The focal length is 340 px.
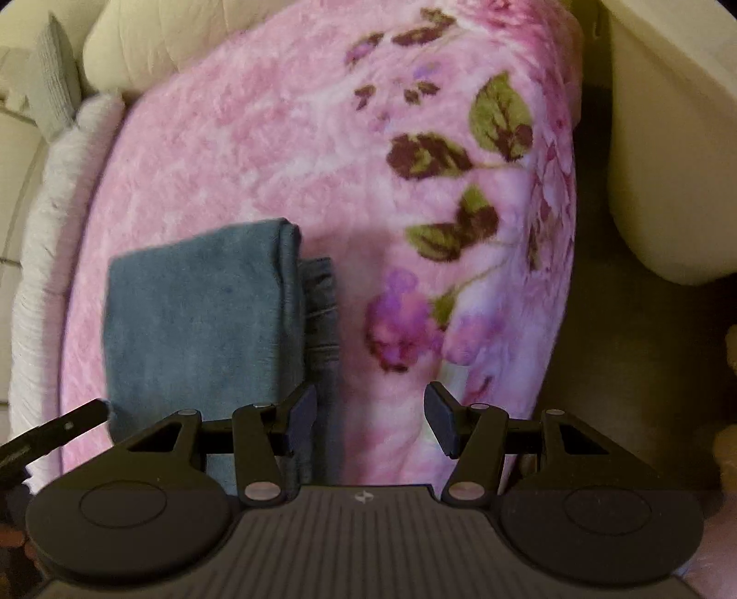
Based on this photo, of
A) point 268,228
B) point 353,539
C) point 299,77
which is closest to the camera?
point 353,539

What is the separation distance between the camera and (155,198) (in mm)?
456

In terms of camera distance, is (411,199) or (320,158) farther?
(320,158)

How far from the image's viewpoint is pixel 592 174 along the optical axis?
0.57 meters

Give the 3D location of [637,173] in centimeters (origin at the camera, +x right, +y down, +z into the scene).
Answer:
(39.2, -20.6, 36.3)

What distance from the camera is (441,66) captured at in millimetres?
215

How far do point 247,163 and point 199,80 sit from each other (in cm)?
34.8

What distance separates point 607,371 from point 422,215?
55.0 centimetres

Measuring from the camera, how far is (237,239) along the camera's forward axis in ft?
0.65

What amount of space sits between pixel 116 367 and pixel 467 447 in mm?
309

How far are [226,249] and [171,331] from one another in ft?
0.27

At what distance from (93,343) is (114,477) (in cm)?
68.3

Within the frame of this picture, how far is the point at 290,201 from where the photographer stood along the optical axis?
275mm

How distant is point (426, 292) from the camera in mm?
205

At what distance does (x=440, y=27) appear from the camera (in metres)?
0.22

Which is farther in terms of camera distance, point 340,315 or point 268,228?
point 340,315

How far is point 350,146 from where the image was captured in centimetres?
25.0

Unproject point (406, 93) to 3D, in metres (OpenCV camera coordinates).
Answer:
(0.029, -0.171, 0.229)

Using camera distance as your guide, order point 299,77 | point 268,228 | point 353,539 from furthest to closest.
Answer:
1. point 299,77
2. point 268,228
3. point 353,539

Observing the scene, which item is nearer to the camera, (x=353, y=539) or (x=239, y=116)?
(x=353, y=539)

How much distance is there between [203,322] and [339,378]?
97 millimetres

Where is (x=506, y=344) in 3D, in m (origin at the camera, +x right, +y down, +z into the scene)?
(0.096, 0.021, 0.229)

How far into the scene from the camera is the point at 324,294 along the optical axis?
22.1 centimetres
